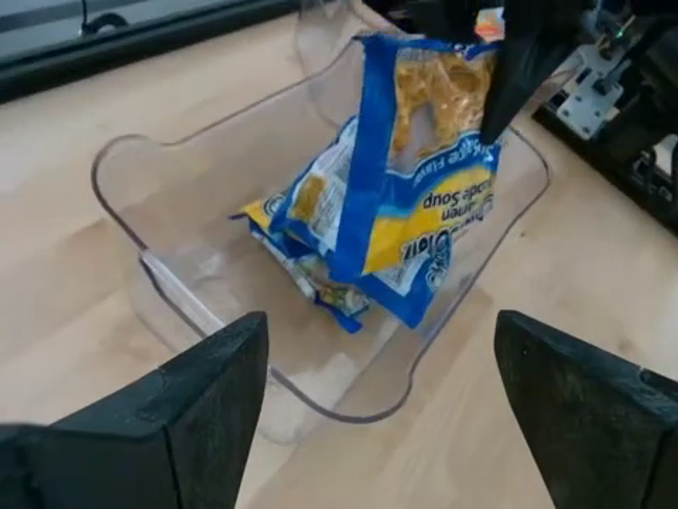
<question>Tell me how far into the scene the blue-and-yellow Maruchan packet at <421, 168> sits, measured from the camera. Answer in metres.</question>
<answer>About 0.23 m from the camera.</answer>
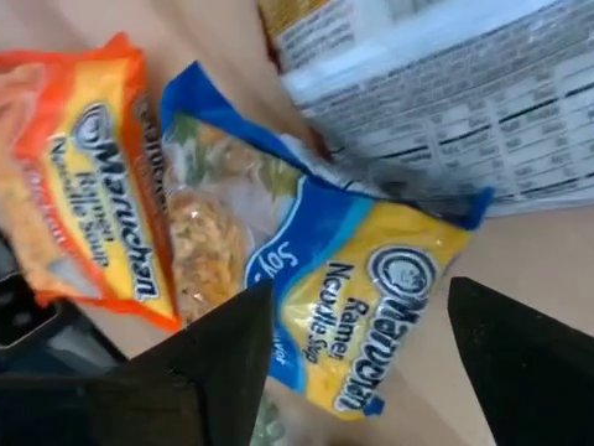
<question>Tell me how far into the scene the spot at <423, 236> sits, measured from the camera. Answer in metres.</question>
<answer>About 0.11 m from the camera.</answer>
